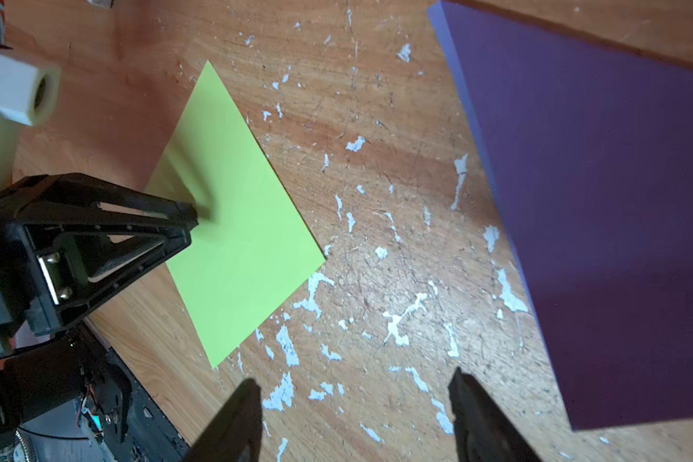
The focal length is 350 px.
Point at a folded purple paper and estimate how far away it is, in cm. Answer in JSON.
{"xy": [679, 215], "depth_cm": 10.6}
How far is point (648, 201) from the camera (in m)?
0.109
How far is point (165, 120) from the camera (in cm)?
26.4
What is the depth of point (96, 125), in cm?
33.3
